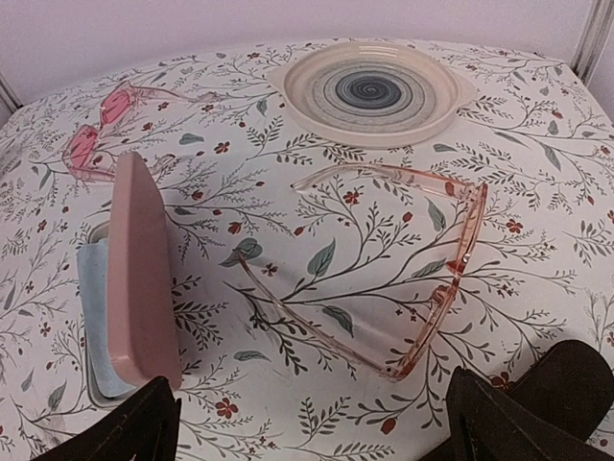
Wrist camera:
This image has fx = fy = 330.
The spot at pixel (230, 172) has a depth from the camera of 11.5 inches.
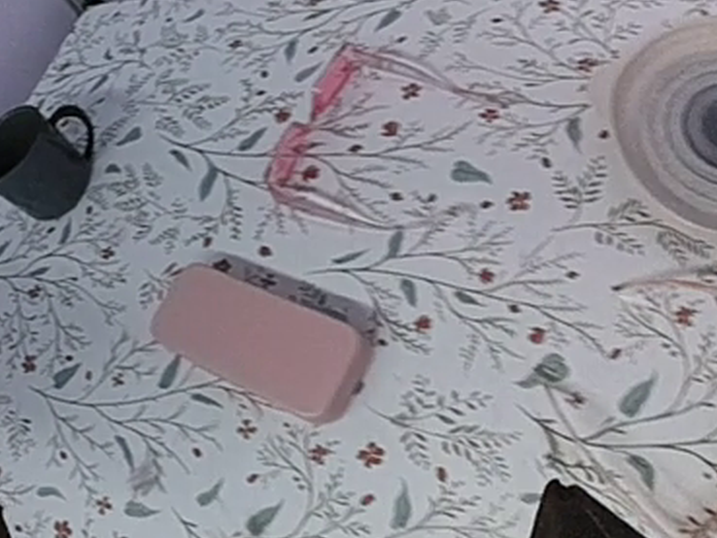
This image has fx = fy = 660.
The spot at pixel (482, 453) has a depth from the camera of 15.6 inches.
